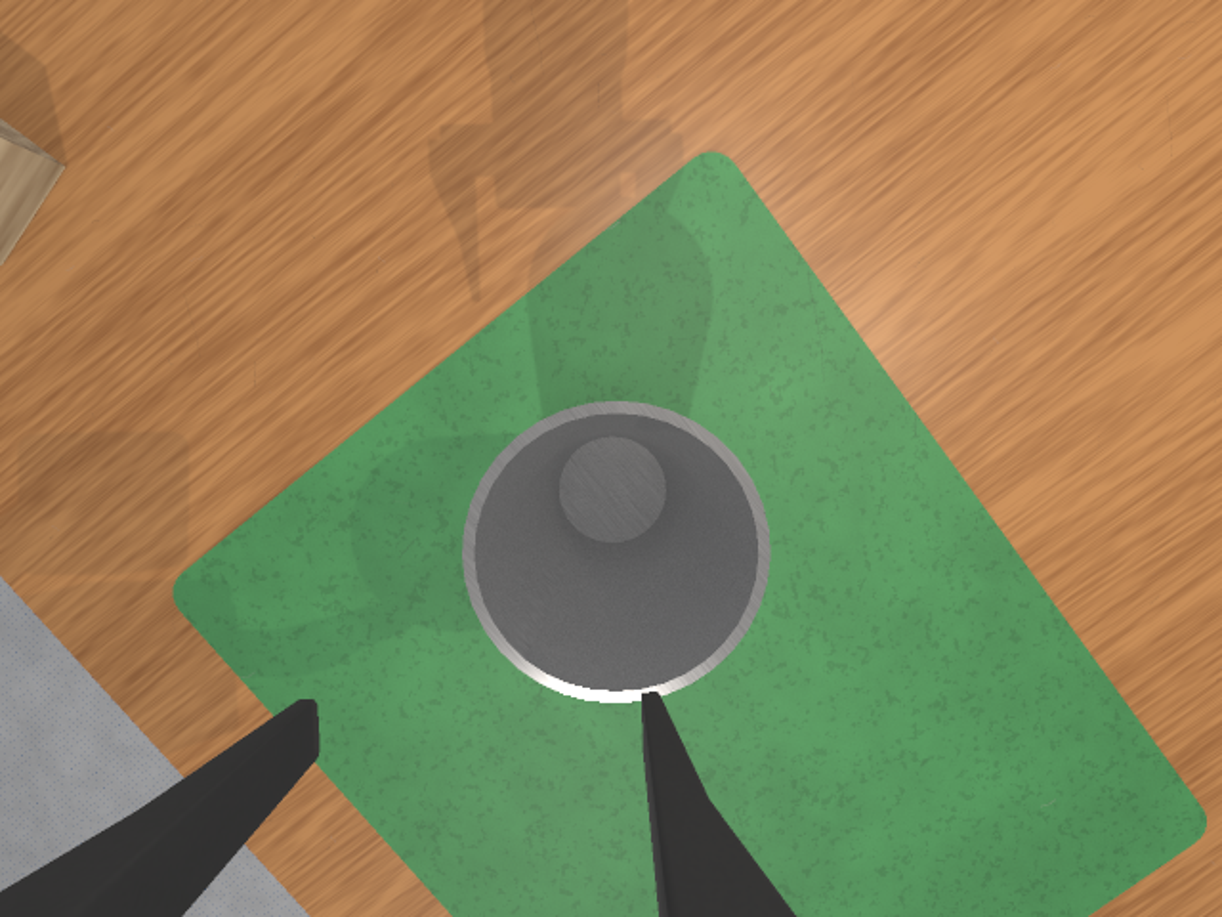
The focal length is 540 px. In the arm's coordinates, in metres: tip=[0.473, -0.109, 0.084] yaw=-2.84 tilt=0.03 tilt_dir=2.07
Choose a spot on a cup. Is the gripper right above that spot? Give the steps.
Cup: pixel (615, 551)
Spot straight below the gripper: (511, 646)
Error right in the image ≈ 0.028 m
Error up in the image ≈ -0.002 m
Image right, in the arm's axes = (cos(yaw), sin(yaw)) = (cos(-2.84), sin(-2.84)) = (-0.955, -0.297)
Image up, in the arm's axes = (-sin(yaw), cos(yaw)) = (0.297, -0.955)
Move = error right × image right + error up × image up = 0.028 × (-0.955, -0.297) + (-0.002) × (0.297, -0.955) = (-0.027, -0.006) m
Goal = tip + move = (0.473, -0.109) + (-0.027, -0.006) = (0.446, -0.115) m
Length of the move = √((-0.027)² + (-0.006)²) = 0.028 m
Lined up (within 0.02 m)? 0.028 ≥ 0.02, so no
